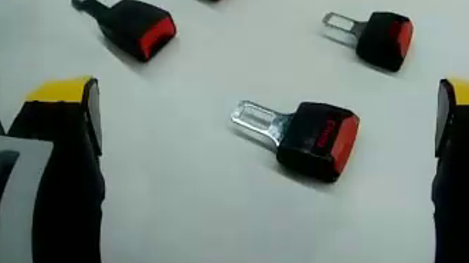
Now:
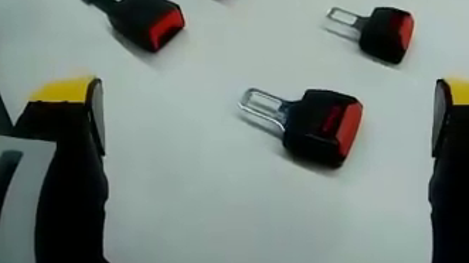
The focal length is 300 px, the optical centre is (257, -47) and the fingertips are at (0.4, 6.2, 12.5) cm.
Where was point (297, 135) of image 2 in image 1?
[291, 150]
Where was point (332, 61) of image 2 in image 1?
[327, 69]
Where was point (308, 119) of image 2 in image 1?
[302, 134]
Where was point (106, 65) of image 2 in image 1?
[99, 72]
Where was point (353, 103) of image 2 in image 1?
[349, 117]
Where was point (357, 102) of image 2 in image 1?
[353, 115]
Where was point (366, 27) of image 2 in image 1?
[363, 33]
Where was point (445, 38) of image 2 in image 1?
[445, 39]
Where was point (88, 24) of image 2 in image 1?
[79, 32]
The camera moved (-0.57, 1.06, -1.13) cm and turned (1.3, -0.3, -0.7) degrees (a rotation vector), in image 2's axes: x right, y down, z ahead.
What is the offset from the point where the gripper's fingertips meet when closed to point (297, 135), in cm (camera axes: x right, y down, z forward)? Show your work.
Match in image 1: (291, 150)
Lens distortion: too large to triangulate
Depth by eye: about 16.8 cm
Right of the camera: about 2.6 cm
Down from the camera: about 11.9 cm
Offset = (right, down, depth) - fingertips = (2.6, 11.9, 16.8) - (0.4, 6.2, 12.5) = (2.2, 5.7, 4.3) cm
If I closed now, would that point be between the fingertips? no
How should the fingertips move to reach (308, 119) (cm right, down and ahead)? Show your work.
Match in image 1: (302, 134)
Lens distortion: too large to triangulate
Depth by eye: about 17.5 cm
Right of the camera: about 3.3 cm
Down from the camera: about 11.1 cm
Offset = (right, down, depth) - fingertips = (3.3, 11.1, 17.5) - (0.4, 6.2, 12.5) = (2.9, 4.9, 5.0) cm
If I closed now, would that point be between the fingertips? no
